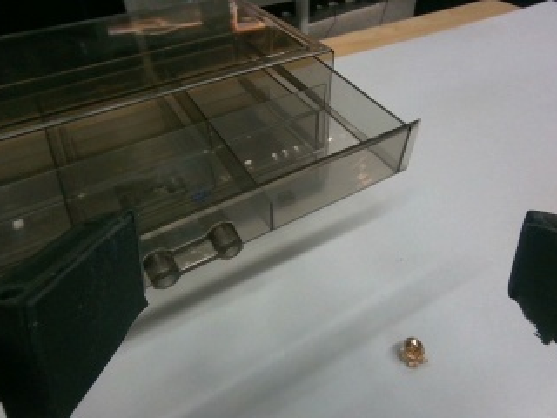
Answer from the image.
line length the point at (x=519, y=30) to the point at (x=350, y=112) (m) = 0.433
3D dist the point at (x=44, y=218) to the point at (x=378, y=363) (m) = 0.179
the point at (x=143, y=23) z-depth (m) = 0.269
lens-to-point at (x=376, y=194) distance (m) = 0.278
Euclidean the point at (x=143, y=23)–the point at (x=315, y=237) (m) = 0.193
